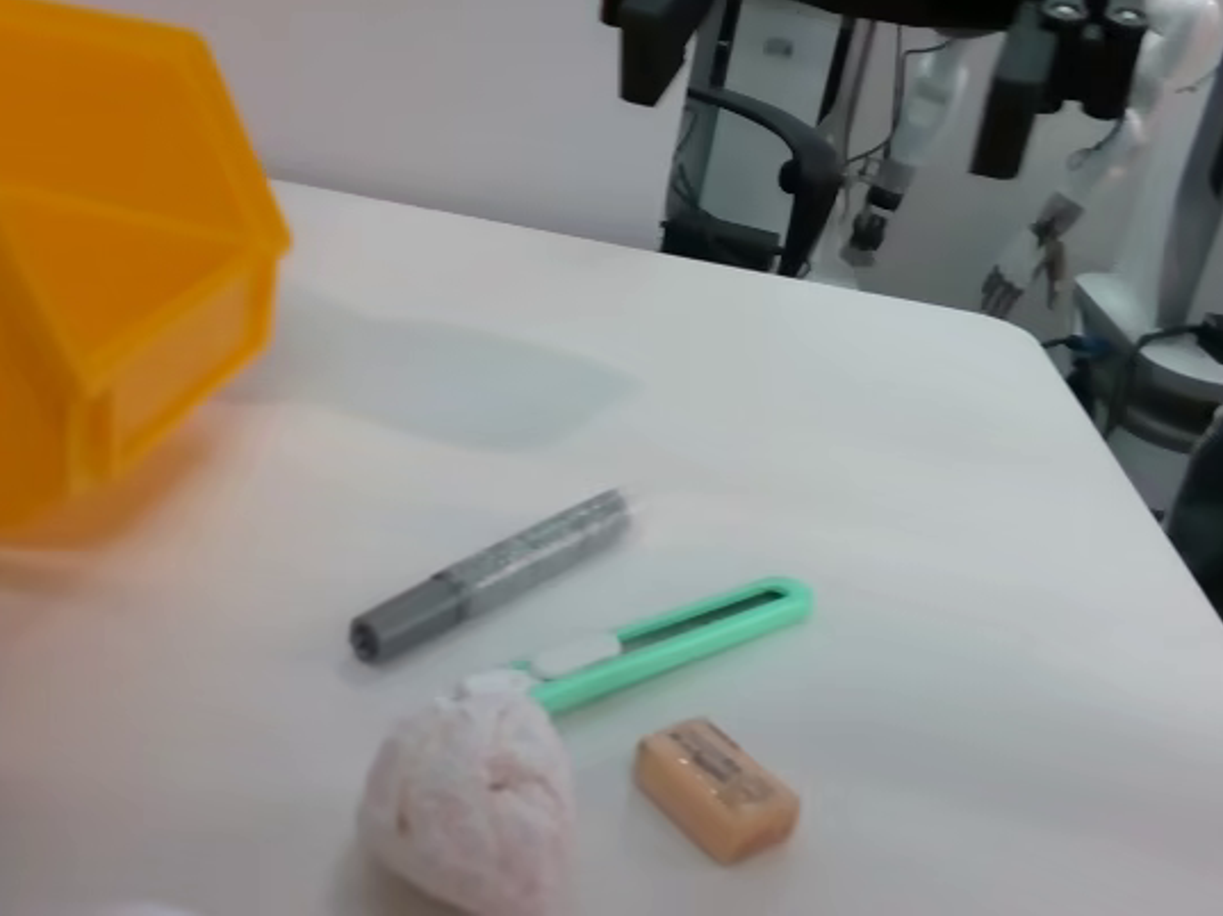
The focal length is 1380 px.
I'm wondering how far the knife at [672, 645] is from the grey glue at [493, 577].
a: 0.024 meters b: 0.052 meters
b
Is the grey glue small enough across to fit a 0.03 meters opening?
a: Yes b: No
a
